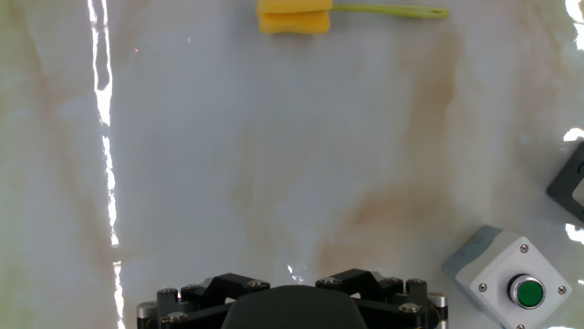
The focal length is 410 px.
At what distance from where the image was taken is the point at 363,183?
0.445m

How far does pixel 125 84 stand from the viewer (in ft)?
1.436

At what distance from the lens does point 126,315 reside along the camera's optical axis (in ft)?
1.452

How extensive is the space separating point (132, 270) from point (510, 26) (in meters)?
0.483

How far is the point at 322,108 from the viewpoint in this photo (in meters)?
0.442

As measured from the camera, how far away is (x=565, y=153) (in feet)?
1.473

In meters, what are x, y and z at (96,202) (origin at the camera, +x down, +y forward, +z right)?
(0.034, 0.440, -0.212)

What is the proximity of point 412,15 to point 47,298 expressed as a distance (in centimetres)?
49.1

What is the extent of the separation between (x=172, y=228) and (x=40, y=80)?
209 mm

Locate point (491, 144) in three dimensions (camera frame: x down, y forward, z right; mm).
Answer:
(-28, 447, 212)

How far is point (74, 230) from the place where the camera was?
0.440 meters

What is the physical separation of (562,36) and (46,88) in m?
0.556

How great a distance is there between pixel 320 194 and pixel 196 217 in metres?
0.135

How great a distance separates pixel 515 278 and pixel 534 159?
145 millimetres

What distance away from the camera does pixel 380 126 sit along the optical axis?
44.4 centimetres

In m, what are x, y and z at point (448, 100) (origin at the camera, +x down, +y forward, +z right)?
(-0.075, 0.445, 0.165)

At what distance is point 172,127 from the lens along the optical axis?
439 millimetres

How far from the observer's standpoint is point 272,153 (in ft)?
1.450
